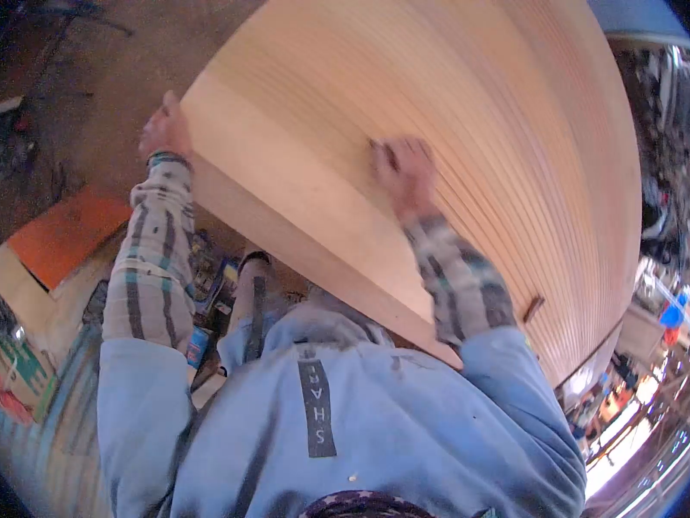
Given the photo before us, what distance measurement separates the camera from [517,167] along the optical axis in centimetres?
42.2

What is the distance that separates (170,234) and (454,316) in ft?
1.24

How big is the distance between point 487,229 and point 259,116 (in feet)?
1.53

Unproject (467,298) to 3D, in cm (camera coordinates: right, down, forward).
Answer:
(16.7, 5.5, 33.4)

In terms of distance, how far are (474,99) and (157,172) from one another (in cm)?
50.2

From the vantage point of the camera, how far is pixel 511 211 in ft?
1.56

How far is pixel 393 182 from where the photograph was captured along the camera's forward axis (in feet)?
1.18

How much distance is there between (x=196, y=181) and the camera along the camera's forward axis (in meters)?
0.35

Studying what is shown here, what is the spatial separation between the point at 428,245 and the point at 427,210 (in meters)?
0.05

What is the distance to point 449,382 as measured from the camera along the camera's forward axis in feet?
0.79

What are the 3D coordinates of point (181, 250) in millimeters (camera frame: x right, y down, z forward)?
(-193, -9, 270)

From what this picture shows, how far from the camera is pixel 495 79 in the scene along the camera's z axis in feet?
1.10

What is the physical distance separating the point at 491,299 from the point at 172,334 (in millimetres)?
393

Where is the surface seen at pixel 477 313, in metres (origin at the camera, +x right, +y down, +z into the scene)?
(0.180, 0.075, 0.323)

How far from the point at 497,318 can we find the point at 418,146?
26.2 centimetres

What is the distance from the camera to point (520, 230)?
499 mm

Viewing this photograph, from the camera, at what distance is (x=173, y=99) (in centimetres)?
27.5

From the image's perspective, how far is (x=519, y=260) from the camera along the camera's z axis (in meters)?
0.54
